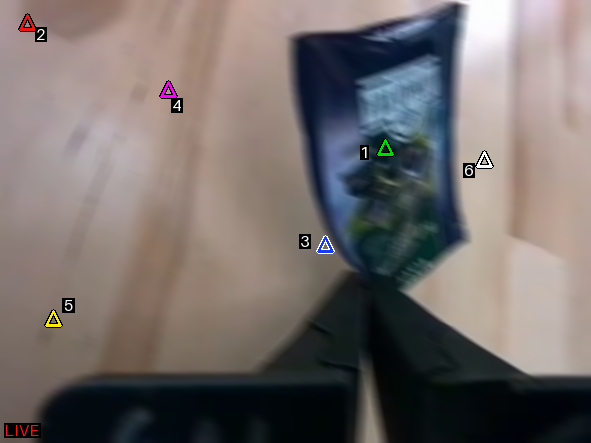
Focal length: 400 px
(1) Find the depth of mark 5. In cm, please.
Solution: 7.6 cm
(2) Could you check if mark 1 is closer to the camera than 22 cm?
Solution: yes
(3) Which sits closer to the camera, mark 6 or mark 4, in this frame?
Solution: mark 4
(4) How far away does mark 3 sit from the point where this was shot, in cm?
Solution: 10.7 cm
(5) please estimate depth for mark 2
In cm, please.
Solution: 8.0 cm
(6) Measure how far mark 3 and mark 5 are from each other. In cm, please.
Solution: 6.1 cm
